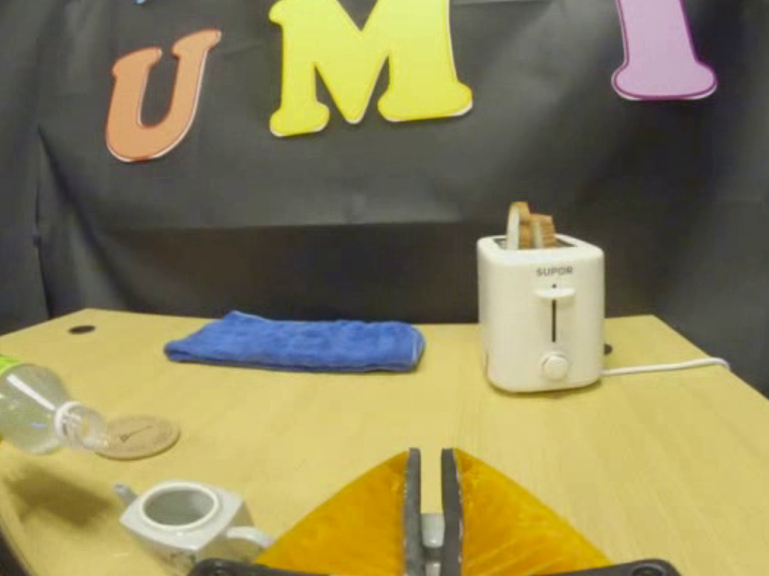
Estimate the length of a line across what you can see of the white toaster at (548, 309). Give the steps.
True size: about 12.5 cm
Endpoints: (480, 309), (603, 309)
Size in the image = 603 - 480 = 123 px
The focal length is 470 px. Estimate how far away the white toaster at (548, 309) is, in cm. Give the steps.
Distance = focal length * true size / size in the image = 470 * 12.5 / 123 = 47.8 cm
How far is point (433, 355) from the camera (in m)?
0.595
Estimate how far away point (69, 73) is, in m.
0.860
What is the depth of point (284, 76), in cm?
74.0
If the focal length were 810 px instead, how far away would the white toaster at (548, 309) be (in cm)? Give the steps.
Distance = focal length * true size / size in the image = 810 * 12.5 / 123 = 82.3 cm
